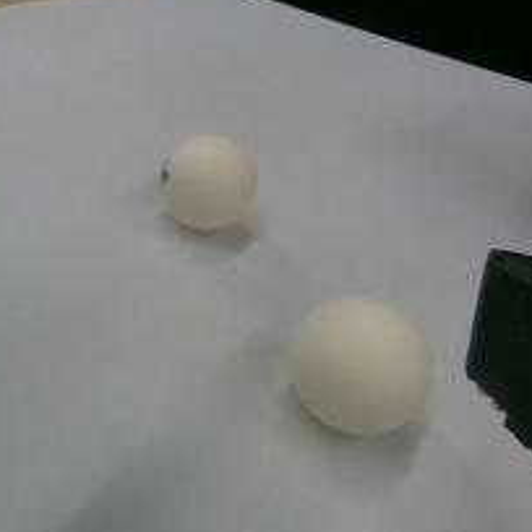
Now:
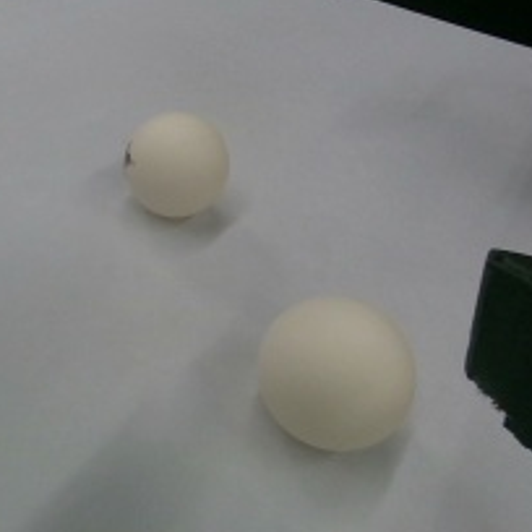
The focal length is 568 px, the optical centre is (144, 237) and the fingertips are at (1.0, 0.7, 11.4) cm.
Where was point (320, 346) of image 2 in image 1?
[347, 337]
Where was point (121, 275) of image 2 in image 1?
[156, 280]
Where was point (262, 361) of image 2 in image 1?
[292, 354]
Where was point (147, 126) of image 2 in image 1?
[182, 147]
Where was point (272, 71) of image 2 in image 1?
[292, 102]
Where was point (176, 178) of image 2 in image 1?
[209, 193]
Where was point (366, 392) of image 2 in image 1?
[388, 381]
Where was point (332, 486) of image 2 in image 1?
[358, 467]
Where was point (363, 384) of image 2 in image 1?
[386, 374]
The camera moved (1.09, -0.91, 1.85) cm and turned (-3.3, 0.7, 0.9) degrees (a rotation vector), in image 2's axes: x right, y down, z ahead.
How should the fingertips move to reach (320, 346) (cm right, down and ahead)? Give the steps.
Match in image 1: (347, 337)
Lens distortion: small
Corrected for the turn = (347, 337) rotated by (3.3, -0.7, -0.9) degrees = (339, 300)
Disparity in y = 300 − 346 = -46 px
Pixels from centre = 300 − 237 = 63 px
Depth = (focal length × move down − pixels from centre × move ahead) / disparity = (568 × (-0.91) − 63 × 1.85) / (-46) = (-516.88 − 116.55) / (-46) = -633.43 / (-46) = 13.8 cm
Right of the camera = (x − centre x) × depth / focal length = (320 − 144) × 13.8 / 568 = 4.3 cm
Down from the camera = (y − centre y) × depth / focal length = (346 − 237) × 13.8 / 568 = 2.6 cm
From the fingertips = (right, down, depth) − fingertips = (4.3, 2.6, 13.8) − (1.0, 0.7, 11.4) = (3.3, 1.9, 2.4) cm
Between the fingers? no
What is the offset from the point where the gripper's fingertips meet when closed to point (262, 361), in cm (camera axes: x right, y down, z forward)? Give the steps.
Match in image 1: (292, 354)
Lens distortion: small
Corrected for the turn = (292, 354) rotated by (3.3, -0.7, -0.9) degrees = (285, 318)
Disparity in y = 318 − 361 = -43 px
Pixels from centre = 318 − 237 = 81 px
Depth = (focal length × move down − pixels from centre × move ahead) / disparity = (568 × (-0.91) − 81 × 1.85) / (-43) = (-516.88 − 149.85) / (-43) = -666.73 / (-43) = 15.5 cm
Right of the camera = (x − centre x) × depth / focal length = (262 − 144) × 15.5 / 568 = 3.2 cm
Down from the camera = (y − centre y) × depth / focal length = (361 − 237) × 15.5 / 568 = 3.4 cm
From the fingertips = (right, down, depth) − fingertips = (3.2, 3.4, 15.5) − (1.0, 0.7, 11.4) = (2.2, 2.7, 4.1) cm
Between the fingers? no
